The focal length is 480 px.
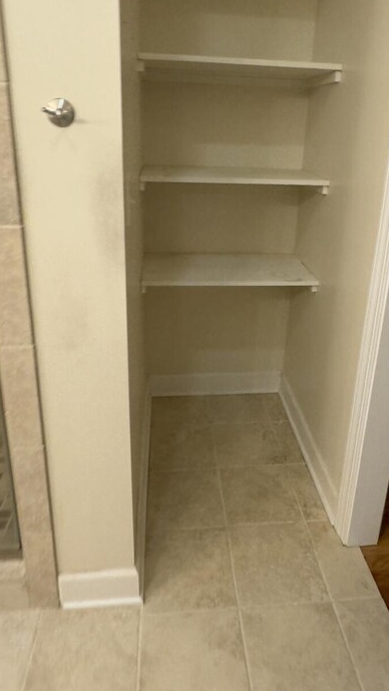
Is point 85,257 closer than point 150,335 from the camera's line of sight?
Yes

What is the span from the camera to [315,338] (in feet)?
6.47

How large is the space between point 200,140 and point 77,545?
154 centimetres

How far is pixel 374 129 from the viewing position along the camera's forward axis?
4.25 ft

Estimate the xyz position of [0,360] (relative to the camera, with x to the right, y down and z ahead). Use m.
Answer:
(-0.46, 0.03, 1.19)

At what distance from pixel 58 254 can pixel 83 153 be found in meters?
0.23

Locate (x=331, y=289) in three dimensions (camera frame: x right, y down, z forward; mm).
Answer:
(508, -215, 1742)

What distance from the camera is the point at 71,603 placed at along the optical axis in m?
1.56

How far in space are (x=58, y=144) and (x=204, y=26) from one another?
1184mm

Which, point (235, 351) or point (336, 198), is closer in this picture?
point (336, 198)

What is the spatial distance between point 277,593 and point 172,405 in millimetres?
1036

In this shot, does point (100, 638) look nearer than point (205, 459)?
Yes

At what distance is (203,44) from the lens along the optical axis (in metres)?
1.77

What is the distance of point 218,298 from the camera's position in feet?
7.61

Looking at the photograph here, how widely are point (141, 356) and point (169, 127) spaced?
96 centimetres

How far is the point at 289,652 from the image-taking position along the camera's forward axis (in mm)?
1464

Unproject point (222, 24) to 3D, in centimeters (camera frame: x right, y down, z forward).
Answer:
(11, -128, 173)

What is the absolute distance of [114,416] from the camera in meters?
1.28

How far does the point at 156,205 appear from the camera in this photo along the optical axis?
208cm

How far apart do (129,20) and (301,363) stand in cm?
155

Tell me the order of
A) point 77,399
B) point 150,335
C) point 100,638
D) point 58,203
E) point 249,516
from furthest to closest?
point 150,335 > point 249,516 > point 100,638 > point 77,399 > point 58,203

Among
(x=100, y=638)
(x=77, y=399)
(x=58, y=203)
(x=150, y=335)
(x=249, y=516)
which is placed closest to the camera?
(x=58, y=203)

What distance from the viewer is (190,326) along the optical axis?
2.39 metres
